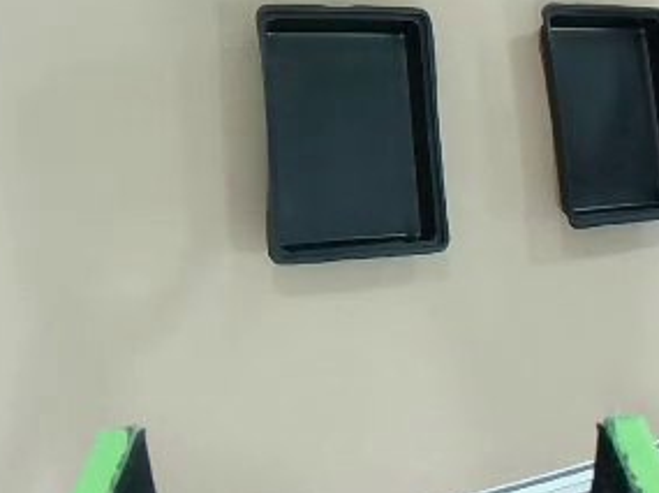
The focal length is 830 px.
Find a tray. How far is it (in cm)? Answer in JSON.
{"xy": [350, 70], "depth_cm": 64.8}
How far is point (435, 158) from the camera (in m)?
0.640
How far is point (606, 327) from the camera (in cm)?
70.4
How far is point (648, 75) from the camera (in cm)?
73.9
